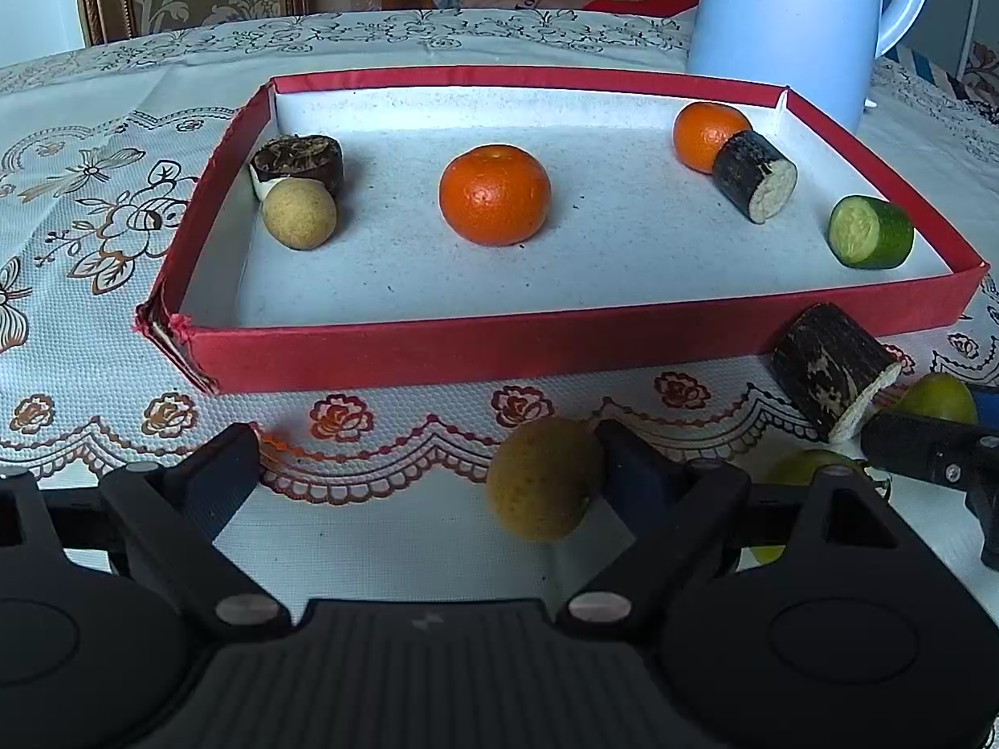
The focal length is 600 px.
### With a depth crop keeping only points farther than some threshold, which of the big orange at pixel (495,194) or the brownish round fruit at pixel (544,477) could be kept while the other is removed?
a) the big orange b) the brownish round fruit
a) the big orange

### If you read the image row by row starting at the top edge, which of the small tan fruit at pixel (299,213) or the brownish round fruit at pixel (544,477) comes up first?
a) the brownish round fruit b) the small tan fruit
b) the small tan fruit

### In 'the brownish round fruit at pixel (544,477) is ___ the camera than the big orange at pixel (495,194)', which phrase, closer to or farther from, would make the sentence right?
a) closer to b) farther from
a) closer to

### Does moving the small tan fruit at pixel (299,213) to the image centre require decreasing its x-coordinate?
a) yes b) no
b) no

